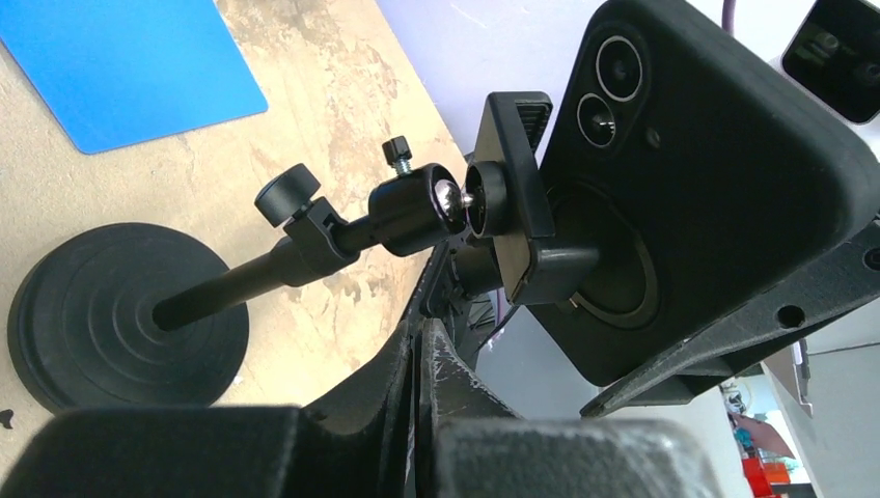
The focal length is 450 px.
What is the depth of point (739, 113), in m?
0.087
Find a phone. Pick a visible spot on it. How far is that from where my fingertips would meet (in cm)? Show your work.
Where the fingertips would meet: pixel (423, 328), depth ≈ 14.8 cm
Phone: pixel (707, 173), depth ≈ 9.8 cm
Forward = object depth - fingertip depth = 9.8 - 14.8 = -5.0 cm
Right of the fingertips ≈ 6.5 cm
Down from the fingertips ≈ -4.3 cm
Total distance = sqrt(forward^2 + right^2 + down^2) = sqrt((-5.0)^2 + 6.5^2 + (-4.3)^2) = 9.3 cm
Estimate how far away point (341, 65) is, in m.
0.497
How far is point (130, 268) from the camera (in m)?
0.228
